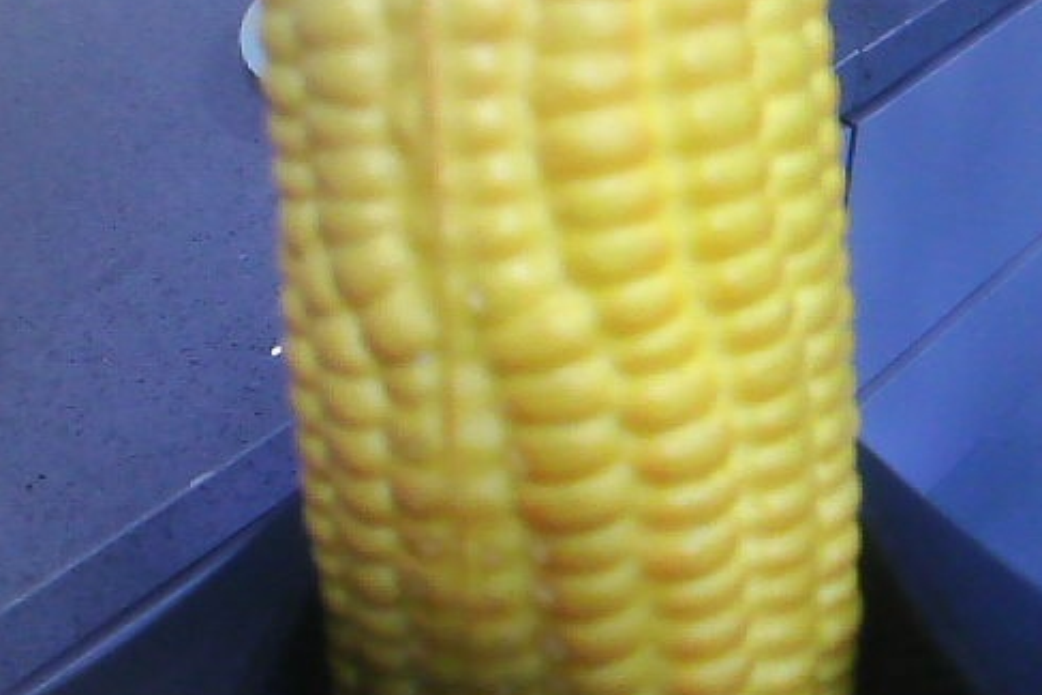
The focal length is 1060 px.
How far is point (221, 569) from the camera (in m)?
0.092
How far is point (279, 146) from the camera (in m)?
0.082
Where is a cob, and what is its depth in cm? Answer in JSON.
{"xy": [550, 80], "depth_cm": 7.0}
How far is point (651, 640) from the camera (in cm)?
7.9
